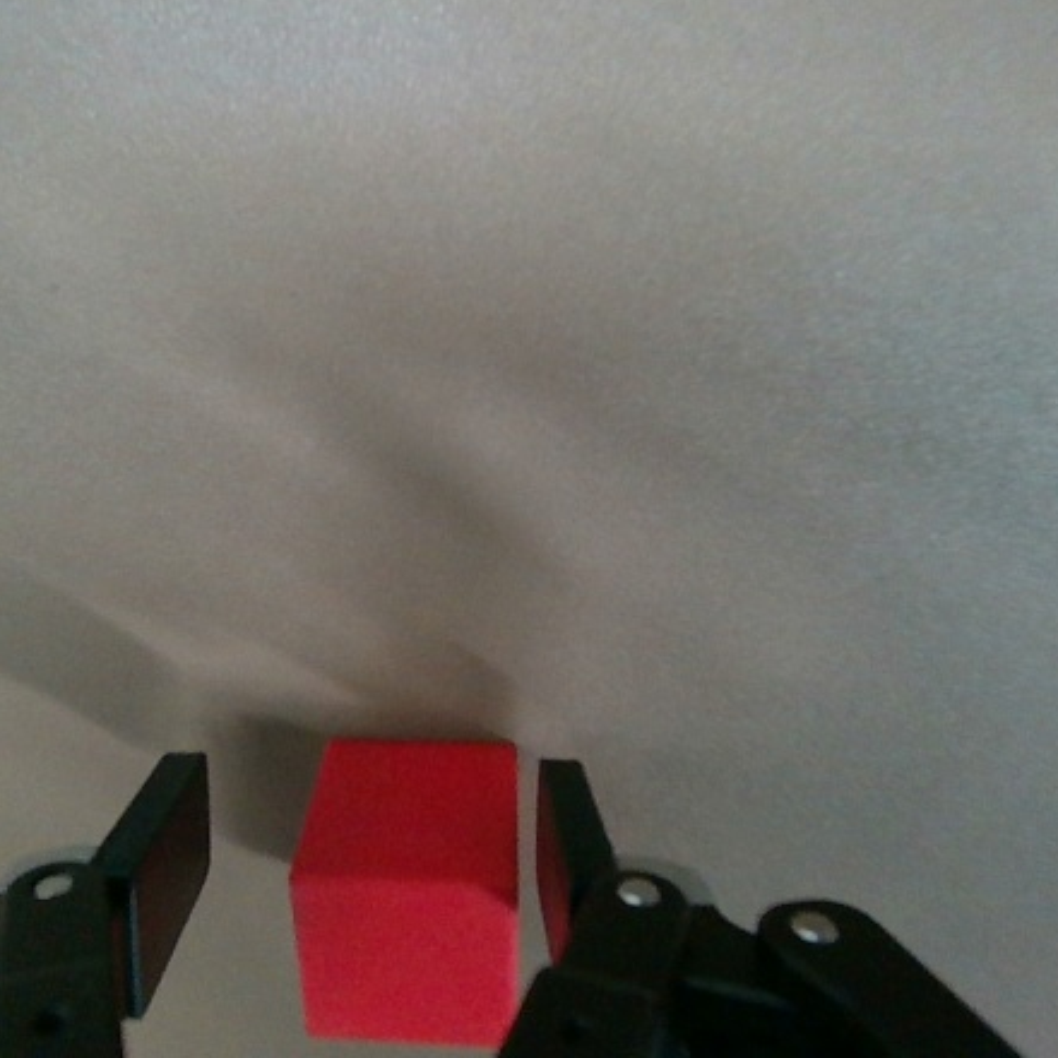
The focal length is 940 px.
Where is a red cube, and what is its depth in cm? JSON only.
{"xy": [409, 886], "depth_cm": 13.3}
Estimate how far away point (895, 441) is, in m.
0.14
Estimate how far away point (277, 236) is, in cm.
13.4
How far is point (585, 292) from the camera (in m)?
0.13
